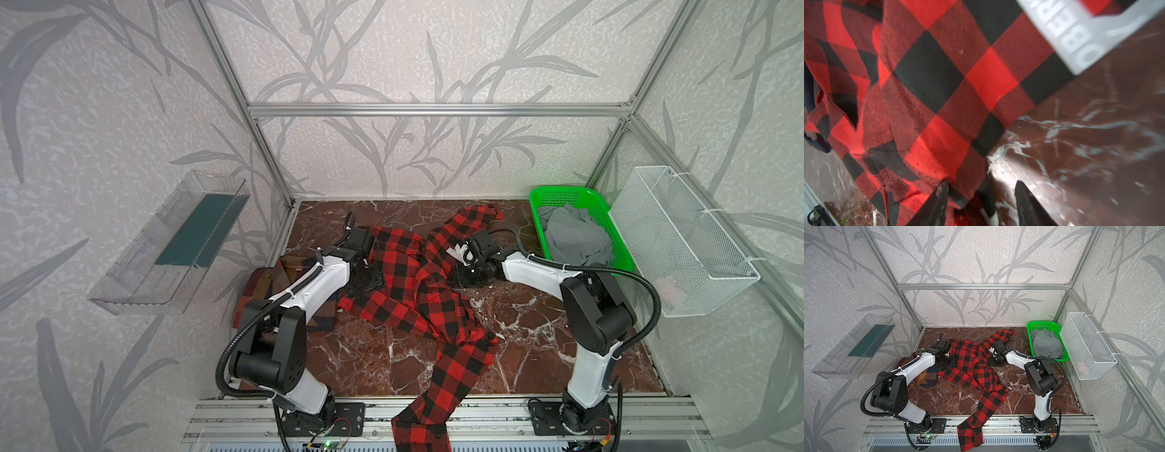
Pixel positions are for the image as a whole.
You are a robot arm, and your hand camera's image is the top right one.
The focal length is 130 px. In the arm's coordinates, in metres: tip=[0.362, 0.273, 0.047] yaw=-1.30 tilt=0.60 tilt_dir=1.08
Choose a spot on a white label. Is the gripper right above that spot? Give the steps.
White label: pixel (1087, 35)
Spot straight below the gripper: (994, 165)
Offset right in the picture ≈ 0.068 m
Offset up in the picture ≈ 0.100 m
Picture right, in the arm's axes = (cos(yaw), sin(yaw)) = (cos(-1.30), sin(-1.30)) = (0.267, -0.964)
Picture up, in the arm's axes = (-sin(yaw), cos(yaw)) = (0.964, 0.267)
Move = offset right · picture right + offset up · picture up = 0.068 · (0.267, -0.964) + 0.100 · (0.964, 0.267) = (0.115, -0.039) m
New position = tip + move = (0.362, 0.273) + (0.115, -0.039) = (0.477, 0.234) m
Length of the move = √(0.115² + (-0.039)²) = 0.121 m
Lined up (within 0.02 m)? 0.121 ≥ 0.02, so no
